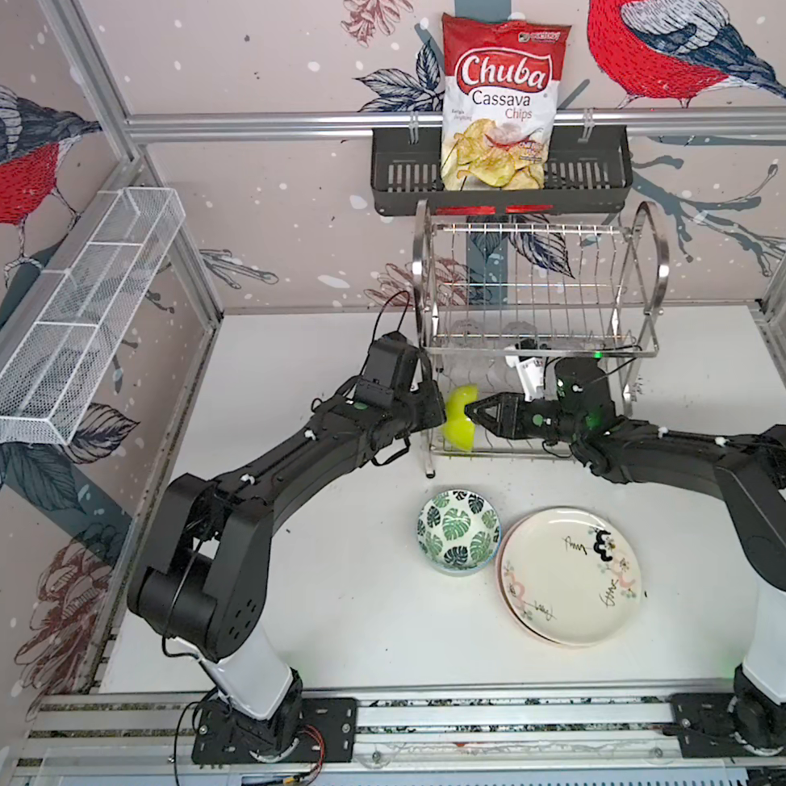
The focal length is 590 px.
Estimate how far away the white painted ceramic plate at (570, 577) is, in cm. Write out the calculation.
Edges: (496, 577), (643, 577)
Real span ≈ 20.9 cm
Apparent span = 643 − 496 = 147 px
Distance = focal length × real span ÷ apparent span = 590 × 20.9 ÷ 147 = 83.9 cm
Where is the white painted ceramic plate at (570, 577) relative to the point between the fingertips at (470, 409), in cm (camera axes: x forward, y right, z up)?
-6.8, 14.2, -23.6
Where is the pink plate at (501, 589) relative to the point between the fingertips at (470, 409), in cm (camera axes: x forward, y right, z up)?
-8.8, 4.2, -24.5
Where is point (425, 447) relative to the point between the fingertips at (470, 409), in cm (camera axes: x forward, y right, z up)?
1.6, -7.1, -6.1
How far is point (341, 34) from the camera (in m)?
0.875
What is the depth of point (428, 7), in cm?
84.9
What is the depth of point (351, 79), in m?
0.921
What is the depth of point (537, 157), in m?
0.888
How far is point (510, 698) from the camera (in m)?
0.778
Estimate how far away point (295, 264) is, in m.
1.192
